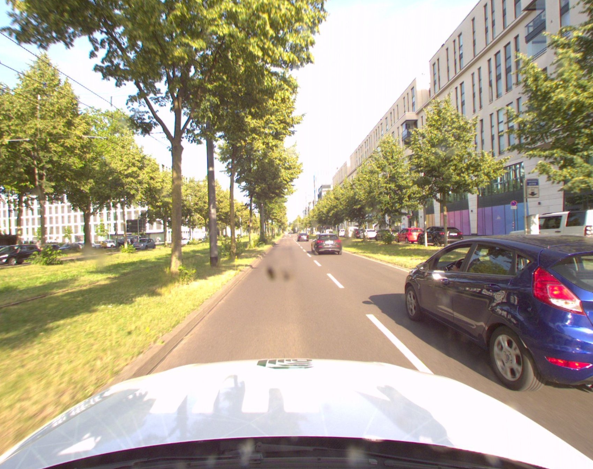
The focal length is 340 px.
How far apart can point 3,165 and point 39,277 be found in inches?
317

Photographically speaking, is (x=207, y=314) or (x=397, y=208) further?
(x=397, y=208)

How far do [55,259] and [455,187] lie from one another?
905 inches

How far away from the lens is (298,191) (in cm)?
2716

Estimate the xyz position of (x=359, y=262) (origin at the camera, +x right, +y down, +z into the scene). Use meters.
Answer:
(3.00, 1.31, 16.48)

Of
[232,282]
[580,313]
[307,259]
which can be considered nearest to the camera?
[580,313]

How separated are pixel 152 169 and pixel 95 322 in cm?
2638

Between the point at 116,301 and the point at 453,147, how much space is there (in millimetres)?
16689

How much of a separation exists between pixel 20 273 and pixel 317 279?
557 inches

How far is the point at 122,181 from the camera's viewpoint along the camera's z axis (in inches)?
1107

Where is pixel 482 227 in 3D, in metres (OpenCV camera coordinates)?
(20.87, -0.87, 39.37)

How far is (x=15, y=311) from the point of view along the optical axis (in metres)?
6.36

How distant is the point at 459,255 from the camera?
458 cm

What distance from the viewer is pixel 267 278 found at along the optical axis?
11125mm

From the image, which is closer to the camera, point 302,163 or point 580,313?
point 580,313

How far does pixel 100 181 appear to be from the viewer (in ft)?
91.5

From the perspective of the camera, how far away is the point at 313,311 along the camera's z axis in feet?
21.2

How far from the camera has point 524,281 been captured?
3.30 m

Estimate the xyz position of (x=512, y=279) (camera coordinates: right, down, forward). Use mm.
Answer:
(2150, 444, 3512)

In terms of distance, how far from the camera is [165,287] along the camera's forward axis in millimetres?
8341

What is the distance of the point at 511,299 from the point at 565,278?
0.55 metres

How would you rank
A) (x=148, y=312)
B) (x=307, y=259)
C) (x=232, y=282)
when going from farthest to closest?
(x=307, y=259) → (x=232, y=282) → (x=148, y=312)

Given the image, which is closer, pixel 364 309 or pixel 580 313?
pixel 580 313
